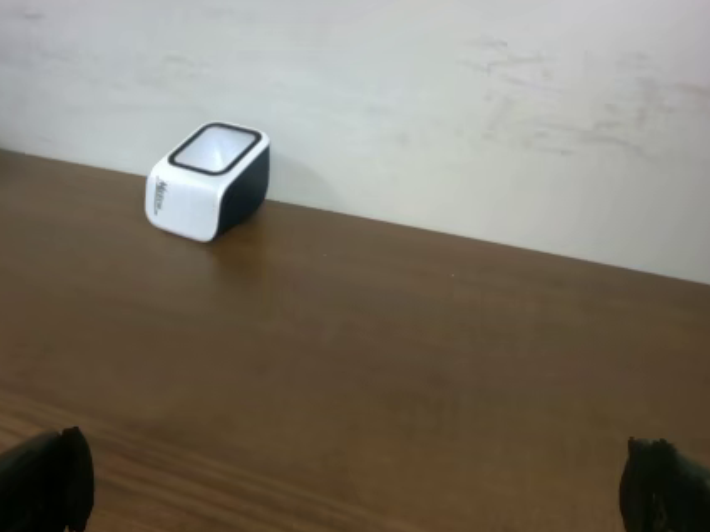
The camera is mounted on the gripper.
Which is farther away in this picture, the point at (x=12, y=315) or the point at (x=252, y=521)?
the point at (x=12, y=315)

Which sits in front relative to the camera, the point at (x=272, y=502) or the point at (x=14, y=236)?
the point at (x=272, y=502)

Compute the depth of the point at (x=682, y=301) in camera coordinates. [cm]
54.3cm

What's the camera depth reading for the point at (x=494, y=216)? [cm]
60.7cm

Estimate the camera's range to the point at (x=620, y=278). [cm]
57.6cm

